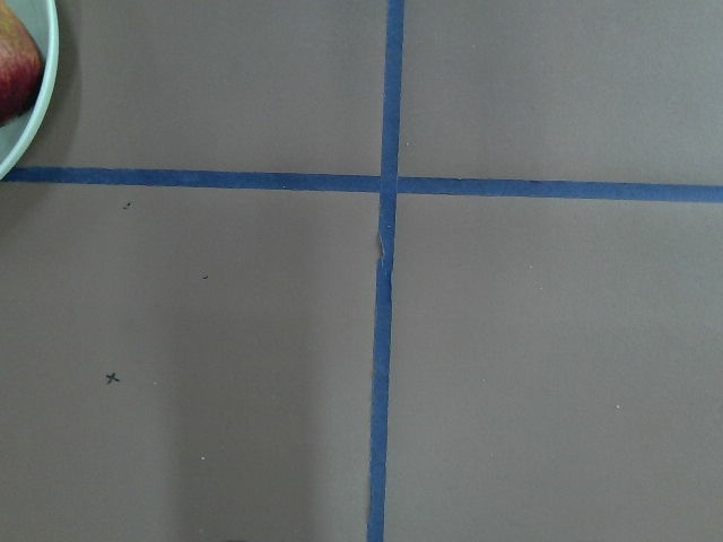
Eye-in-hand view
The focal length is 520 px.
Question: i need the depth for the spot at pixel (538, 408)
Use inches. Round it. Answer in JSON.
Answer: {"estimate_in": 13}

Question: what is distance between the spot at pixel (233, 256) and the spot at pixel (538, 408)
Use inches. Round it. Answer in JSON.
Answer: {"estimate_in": 8}

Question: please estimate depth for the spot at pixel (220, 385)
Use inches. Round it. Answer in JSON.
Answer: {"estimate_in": 13}

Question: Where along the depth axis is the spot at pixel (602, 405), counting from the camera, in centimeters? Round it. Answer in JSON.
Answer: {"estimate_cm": 32}

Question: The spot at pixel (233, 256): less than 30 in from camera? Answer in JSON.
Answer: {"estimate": true}

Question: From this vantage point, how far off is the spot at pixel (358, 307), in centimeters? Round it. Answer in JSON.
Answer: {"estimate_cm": 33}

